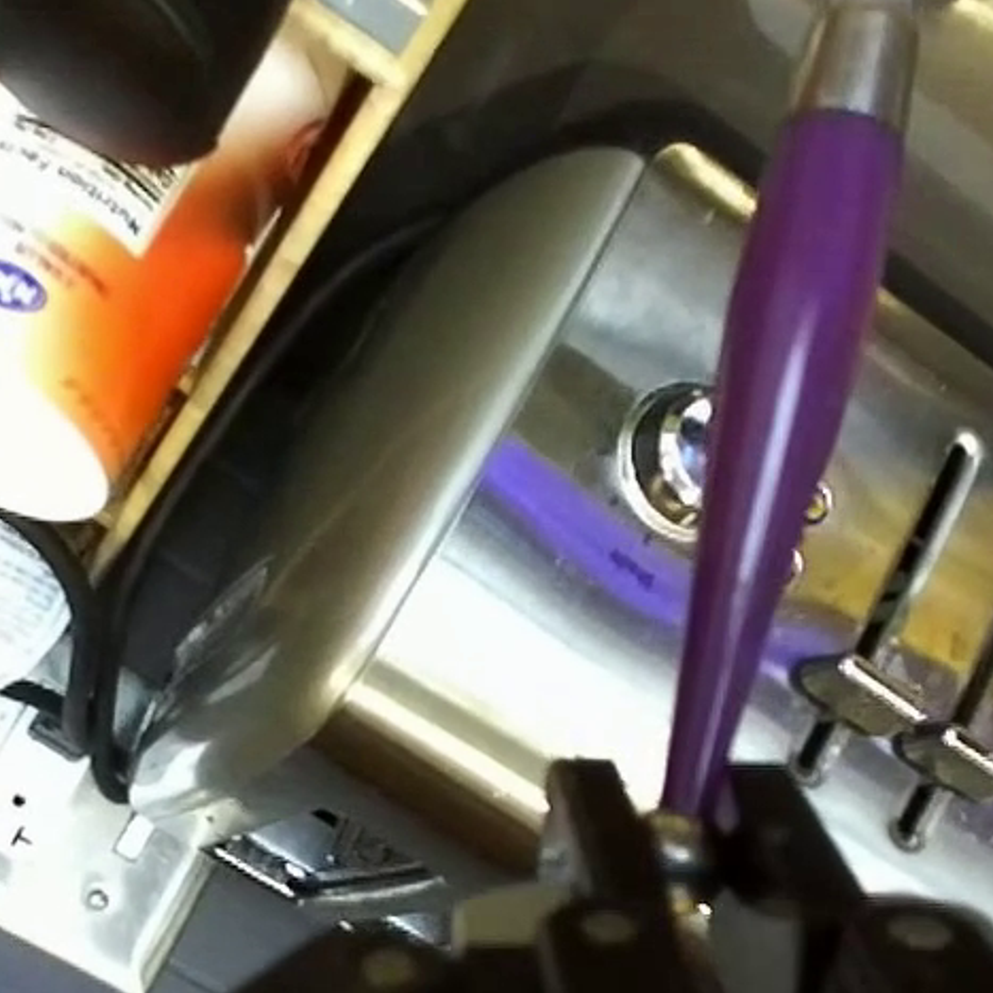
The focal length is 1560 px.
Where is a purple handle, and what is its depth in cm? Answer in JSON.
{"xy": [819, 230], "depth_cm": 13.6}
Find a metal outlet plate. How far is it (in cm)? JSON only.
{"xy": [83, 879], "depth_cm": 61.1}
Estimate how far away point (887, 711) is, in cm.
38.5
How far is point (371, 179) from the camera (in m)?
0.502
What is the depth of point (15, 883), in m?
0.603
